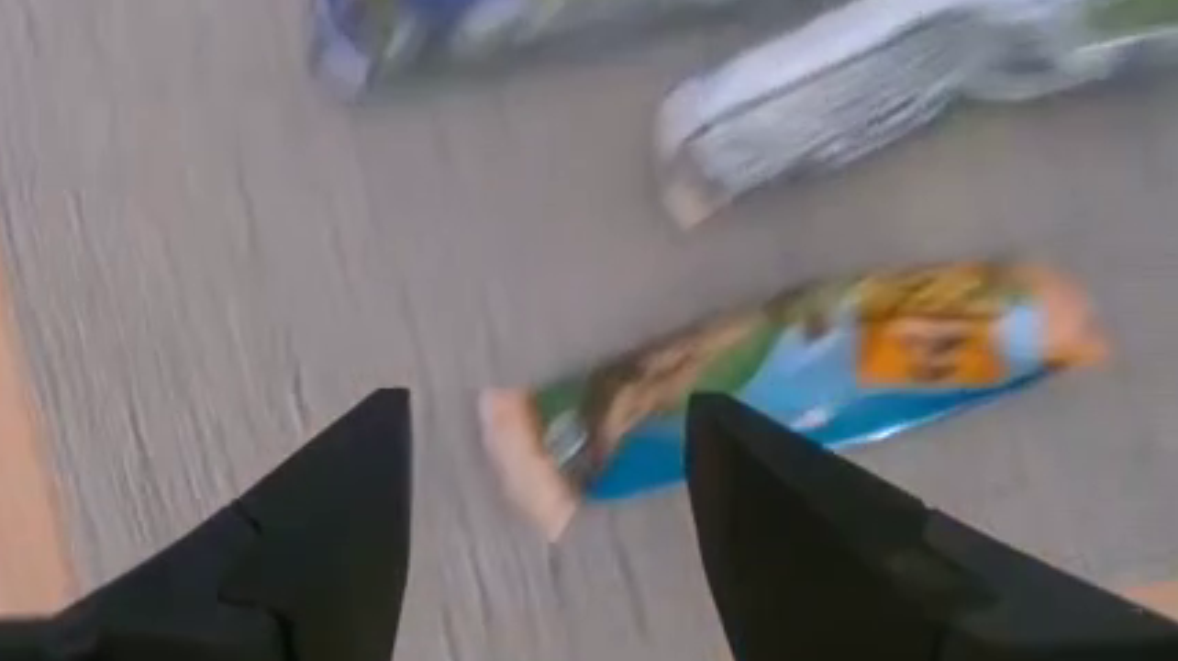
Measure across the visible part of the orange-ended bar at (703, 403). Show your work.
Actual size ~ 13.8 cm
Opposite edges: (493, 467), (1084, 289)
Size in pixels = sqrt((1084 - 493)**2 + (467 - 289)**2) = 617 px
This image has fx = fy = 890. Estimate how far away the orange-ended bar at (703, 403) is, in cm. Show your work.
Depth = focal length * actual size / size in pixels = 890 * 13.8 / 617 = 19.9 cm
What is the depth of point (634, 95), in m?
0.209
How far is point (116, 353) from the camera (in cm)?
22.3
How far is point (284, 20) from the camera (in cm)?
22.0
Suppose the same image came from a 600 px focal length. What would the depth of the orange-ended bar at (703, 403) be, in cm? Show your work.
Depth = focal length * actual size / size in pixels = 600 * 13.8 / 617 = 13.4 cm
